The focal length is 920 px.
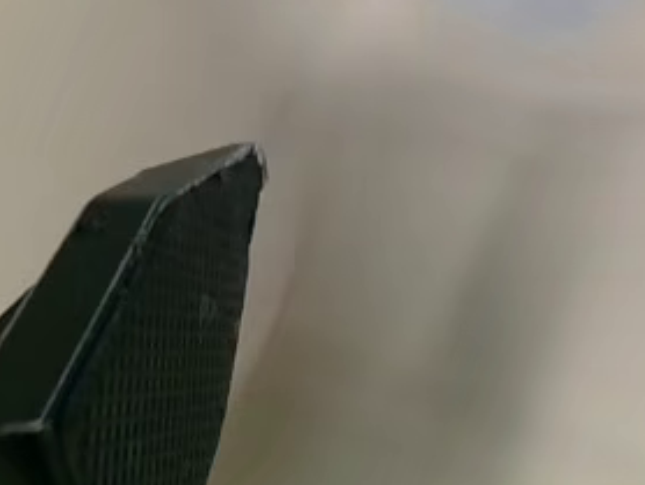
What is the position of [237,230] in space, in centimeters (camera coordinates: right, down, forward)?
(-0.9, -0.1, 10.0)

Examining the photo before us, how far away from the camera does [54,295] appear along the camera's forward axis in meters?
0.072

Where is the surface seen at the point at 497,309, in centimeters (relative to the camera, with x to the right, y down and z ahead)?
(5.0, 1.9, 26.3)

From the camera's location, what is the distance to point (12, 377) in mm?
67

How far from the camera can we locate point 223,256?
0.095 meters

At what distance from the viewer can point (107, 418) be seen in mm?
70

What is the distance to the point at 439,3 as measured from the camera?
1.113 feet

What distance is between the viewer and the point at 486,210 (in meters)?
0.285

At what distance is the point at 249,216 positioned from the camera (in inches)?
4.11

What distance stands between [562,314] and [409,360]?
0.153ft

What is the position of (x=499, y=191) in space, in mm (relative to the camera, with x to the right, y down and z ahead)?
(57, -16, 290)

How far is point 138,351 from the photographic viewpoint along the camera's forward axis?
7.4 centimetres

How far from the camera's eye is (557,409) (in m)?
0.244

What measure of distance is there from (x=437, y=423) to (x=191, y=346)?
169 millimetres
